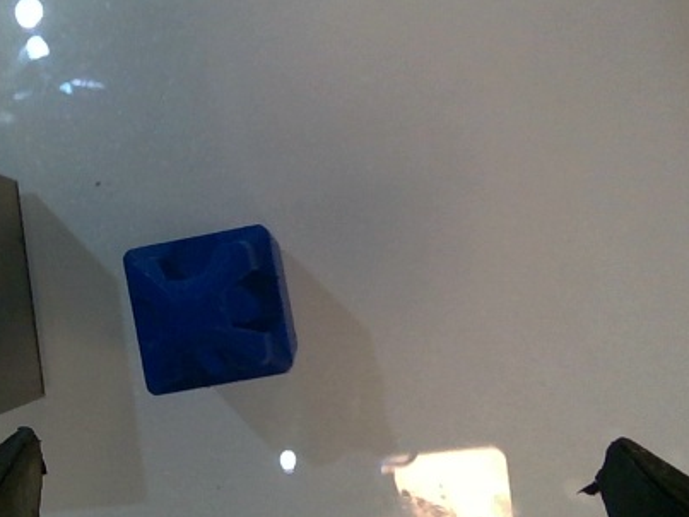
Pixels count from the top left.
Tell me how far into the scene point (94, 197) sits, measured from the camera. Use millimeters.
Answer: 244
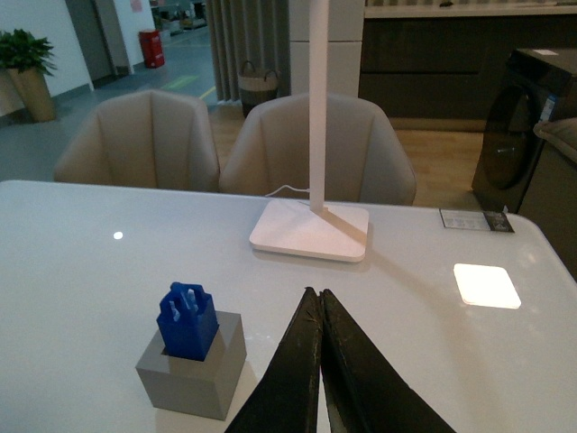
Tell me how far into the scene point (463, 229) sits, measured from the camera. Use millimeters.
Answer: 714
